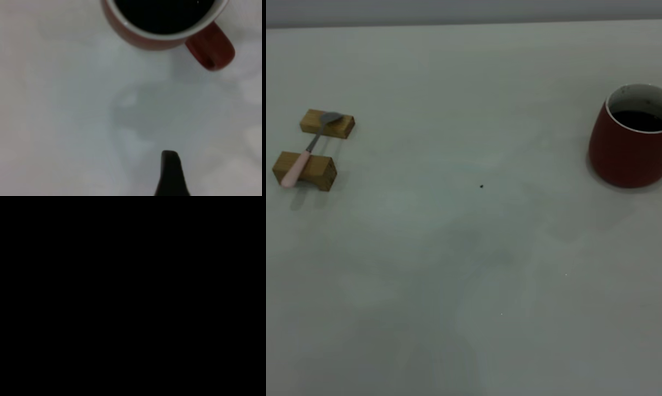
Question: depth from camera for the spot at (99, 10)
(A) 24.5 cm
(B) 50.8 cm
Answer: A

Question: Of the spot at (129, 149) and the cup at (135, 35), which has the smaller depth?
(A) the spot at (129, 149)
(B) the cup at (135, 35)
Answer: B

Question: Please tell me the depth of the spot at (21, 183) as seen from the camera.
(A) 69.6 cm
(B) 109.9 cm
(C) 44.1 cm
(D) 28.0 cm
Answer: D

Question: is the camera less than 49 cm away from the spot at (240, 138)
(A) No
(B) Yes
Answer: B

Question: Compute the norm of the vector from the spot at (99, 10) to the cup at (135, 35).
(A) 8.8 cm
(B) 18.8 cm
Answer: A

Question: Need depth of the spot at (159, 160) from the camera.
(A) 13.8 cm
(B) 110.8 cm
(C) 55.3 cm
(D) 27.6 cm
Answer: D

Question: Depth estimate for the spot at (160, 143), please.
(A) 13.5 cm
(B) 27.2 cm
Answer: B

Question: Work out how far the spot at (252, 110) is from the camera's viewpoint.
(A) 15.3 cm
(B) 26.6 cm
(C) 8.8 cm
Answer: B

